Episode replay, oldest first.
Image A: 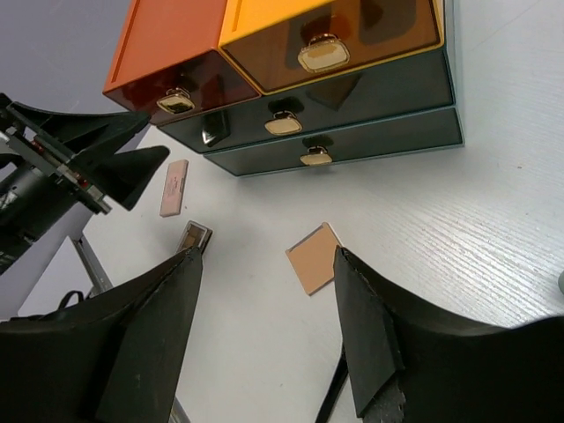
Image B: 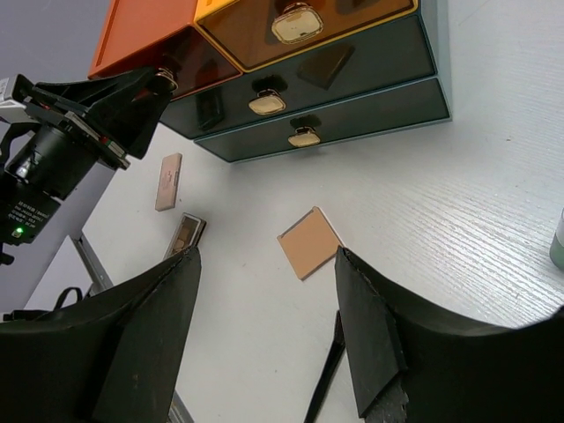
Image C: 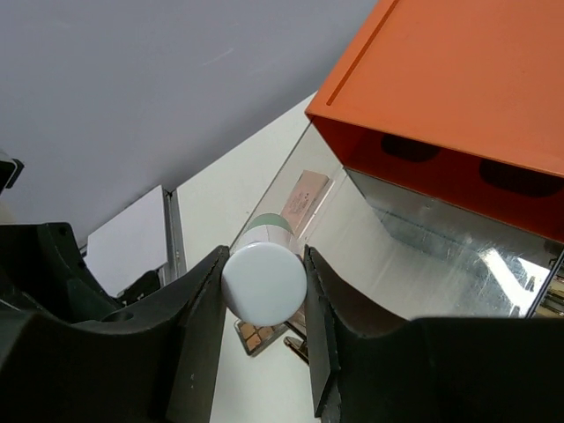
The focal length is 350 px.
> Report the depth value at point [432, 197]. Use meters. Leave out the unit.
0.235
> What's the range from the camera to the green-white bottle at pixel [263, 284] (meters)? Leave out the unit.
0.119
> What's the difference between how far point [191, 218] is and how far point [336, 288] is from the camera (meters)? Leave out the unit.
0.524
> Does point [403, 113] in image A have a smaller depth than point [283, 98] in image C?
yes
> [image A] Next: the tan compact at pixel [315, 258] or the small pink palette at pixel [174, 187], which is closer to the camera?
tan compact
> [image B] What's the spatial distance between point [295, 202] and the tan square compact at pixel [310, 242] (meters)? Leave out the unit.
0.068
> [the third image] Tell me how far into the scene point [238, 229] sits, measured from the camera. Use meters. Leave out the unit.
0.550
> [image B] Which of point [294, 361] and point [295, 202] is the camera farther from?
point [295, 202]
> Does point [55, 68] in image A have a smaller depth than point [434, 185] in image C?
no
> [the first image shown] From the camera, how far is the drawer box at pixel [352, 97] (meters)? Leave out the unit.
0.328
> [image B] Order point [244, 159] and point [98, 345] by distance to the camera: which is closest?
point [98, 345]
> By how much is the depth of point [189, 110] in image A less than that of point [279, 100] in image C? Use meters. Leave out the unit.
0.249
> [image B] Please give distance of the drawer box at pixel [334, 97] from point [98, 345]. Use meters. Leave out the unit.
0.341
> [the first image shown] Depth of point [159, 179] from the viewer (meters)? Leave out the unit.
0.677
